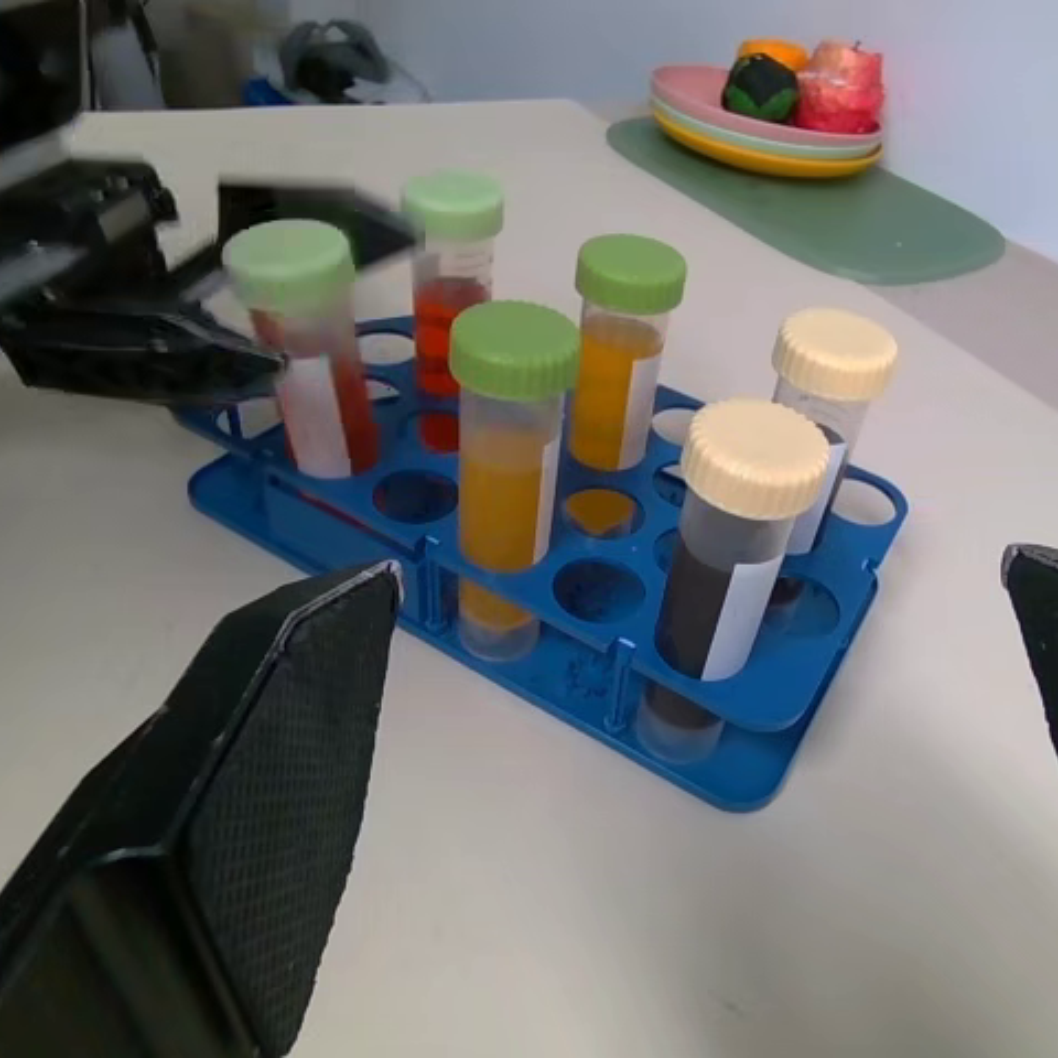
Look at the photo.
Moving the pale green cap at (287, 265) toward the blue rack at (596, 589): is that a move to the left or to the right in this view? right
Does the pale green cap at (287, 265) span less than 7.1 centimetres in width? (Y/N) Y
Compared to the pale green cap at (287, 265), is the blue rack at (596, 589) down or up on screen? down
